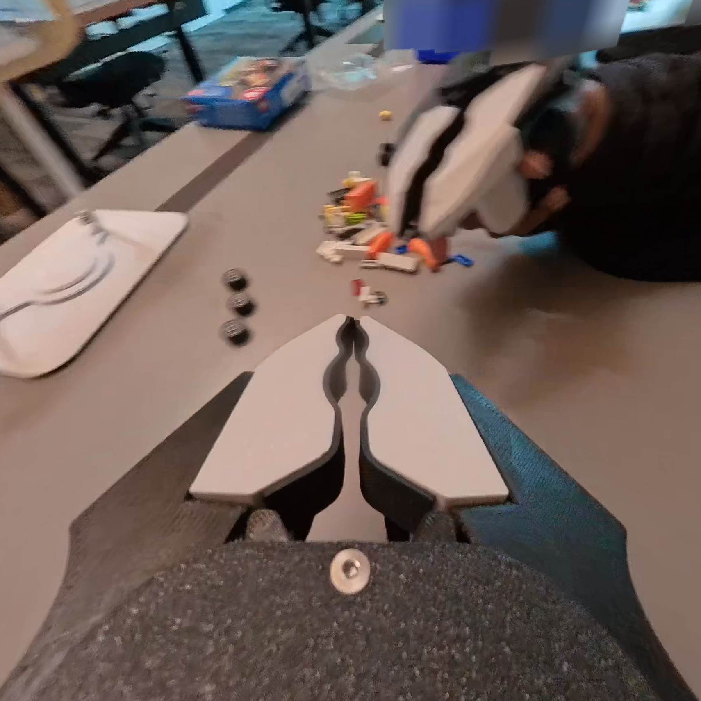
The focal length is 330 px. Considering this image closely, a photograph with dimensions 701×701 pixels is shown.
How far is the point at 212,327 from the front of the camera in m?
0.283

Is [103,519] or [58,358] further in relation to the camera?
[58,358]

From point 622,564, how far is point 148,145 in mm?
3016

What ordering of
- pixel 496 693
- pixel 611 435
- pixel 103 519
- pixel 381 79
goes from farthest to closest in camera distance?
1. pixel 381 79
2. pixel 611 435
3. pixel 103 519
4. pixel 496 693

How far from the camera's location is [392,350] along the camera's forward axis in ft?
0.341

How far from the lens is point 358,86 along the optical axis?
53.1cm

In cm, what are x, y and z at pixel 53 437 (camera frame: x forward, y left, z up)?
(24.2, 21.3, -6.2)

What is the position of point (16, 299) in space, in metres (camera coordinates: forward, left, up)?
(0.330, 0.330, 0.052)

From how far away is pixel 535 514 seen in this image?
2.41 inches

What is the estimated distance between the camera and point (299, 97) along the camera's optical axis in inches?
21.59

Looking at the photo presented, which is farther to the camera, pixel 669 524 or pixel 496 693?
pixel 669 524

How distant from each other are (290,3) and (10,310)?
11.689ft

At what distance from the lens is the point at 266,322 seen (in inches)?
10.98

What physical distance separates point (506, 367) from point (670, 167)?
17.3 centimetres

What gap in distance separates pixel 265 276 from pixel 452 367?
0.191 m

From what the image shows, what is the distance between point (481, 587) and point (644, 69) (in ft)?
1.037

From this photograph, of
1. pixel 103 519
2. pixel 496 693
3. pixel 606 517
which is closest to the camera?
pixel 496 693

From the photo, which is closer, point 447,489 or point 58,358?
point 447,489

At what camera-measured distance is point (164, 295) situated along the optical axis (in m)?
0.314

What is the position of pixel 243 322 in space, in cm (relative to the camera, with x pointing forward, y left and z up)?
(28.2, 9.1, 2.5)

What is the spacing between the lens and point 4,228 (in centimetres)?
187.6

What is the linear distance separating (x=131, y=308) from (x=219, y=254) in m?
0.096

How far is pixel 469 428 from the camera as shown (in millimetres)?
78
